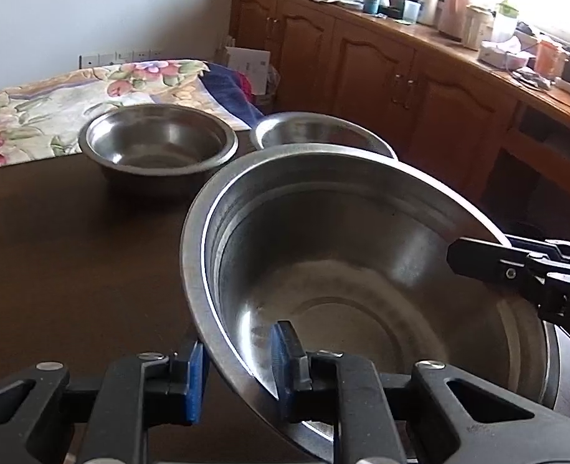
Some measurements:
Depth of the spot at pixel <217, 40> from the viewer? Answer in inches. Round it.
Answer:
86 in
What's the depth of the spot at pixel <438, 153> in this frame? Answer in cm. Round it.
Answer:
136 cm
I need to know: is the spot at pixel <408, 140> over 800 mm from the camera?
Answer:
yes
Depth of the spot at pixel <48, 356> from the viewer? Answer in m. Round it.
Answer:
0.22 m
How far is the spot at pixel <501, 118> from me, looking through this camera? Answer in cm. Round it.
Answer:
115 cm
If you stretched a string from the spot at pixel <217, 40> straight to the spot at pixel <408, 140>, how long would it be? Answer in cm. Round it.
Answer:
123 cm
